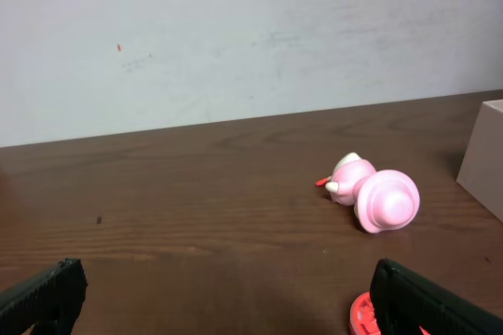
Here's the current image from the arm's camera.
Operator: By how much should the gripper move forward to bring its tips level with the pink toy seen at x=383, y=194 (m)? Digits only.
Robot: 0.181
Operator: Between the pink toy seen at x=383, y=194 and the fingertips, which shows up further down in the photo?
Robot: the fingertips
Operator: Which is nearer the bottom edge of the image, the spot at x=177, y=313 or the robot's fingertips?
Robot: the spot at x=177, y=313
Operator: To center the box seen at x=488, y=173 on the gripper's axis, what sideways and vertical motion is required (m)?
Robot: 0.289 to the right, 0.076 down
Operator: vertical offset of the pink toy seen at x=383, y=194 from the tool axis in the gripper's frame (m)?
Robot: 0.080 down
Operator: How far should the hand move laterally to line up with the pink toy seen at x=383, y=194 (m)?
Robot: 0.157 to the right
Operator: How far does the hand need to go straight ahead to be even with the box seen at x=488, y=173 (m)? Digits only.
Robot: 0.220
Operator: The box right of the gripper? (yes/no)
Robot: yes
